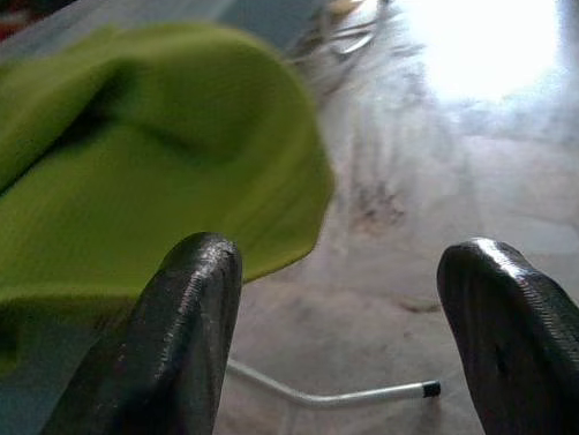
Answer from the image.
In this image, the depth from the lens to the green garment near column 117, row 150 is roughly 0.122 metres.
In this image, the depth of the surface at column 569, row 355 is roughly 0.059 metres.
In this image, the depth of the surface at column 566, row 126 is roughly 1.007 metres.
